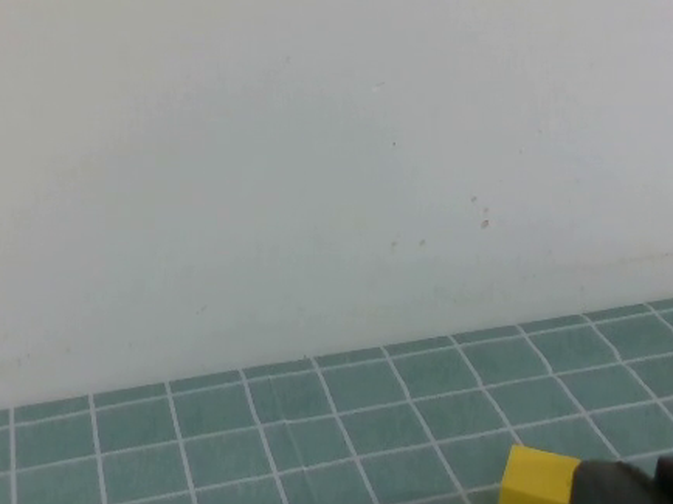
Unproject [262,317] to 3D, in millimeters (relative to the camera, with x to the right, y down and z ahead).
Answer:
(-52, 46, 669)

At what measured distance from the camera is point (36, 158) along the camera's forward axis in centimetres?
55.9

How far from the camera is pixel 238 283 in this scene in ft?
2.125

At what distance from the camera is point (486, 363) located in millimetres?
693

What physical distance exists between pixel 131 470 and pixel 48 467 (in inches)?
2.09

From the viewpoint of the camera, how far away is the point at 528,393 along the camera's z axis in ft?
2.173

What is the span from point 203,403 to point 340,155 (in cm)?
19.5

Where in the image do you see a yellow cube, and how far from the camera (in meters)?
(538, 497), 0.514 meters

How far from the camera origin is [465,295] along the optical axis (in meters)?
0.716

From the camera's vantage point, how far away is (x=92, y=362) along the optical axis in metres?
0.645

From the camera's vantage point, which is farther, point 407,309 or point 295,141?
point 407,309

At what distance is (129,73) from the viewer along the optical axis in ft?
1.807

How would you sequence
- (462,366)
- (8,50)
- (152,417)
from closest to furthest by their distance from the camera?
1. (8,50)
2. (152,417)
3. (462,366)

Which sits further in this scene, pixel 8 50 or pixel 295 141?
pixel 295 141

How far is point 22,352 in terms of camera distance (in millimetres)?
625

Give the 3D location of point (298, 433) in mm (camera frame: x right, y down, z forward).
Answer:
(-25, 120, 620)

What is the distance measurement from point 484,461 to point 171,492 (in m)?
0.197

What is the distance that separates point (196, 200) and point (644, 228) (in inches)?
13.66
